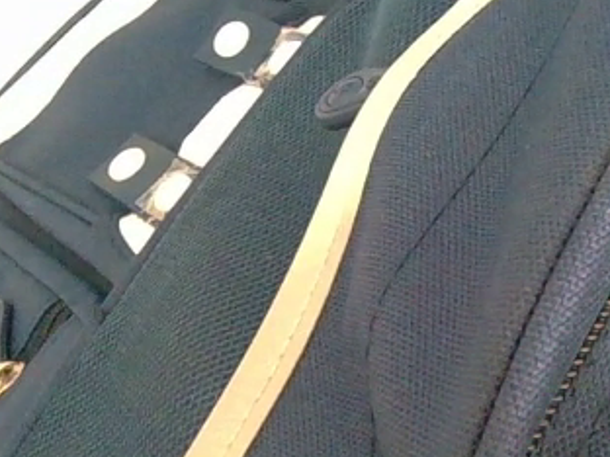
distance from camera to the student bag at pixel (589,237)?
~8.0 centimetres

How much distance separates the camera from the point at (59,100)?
~35.5 centimetres

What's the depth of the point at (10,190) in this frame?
~33.4 centimetres

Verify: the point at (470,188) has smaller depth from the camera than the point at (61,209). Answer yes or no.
yes

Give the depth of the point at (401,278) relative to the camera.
~10.6 centimetres

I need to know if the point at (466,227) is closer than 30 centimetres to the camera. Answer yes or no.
yes

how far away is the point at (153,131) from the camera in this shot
~34.3 centimetres

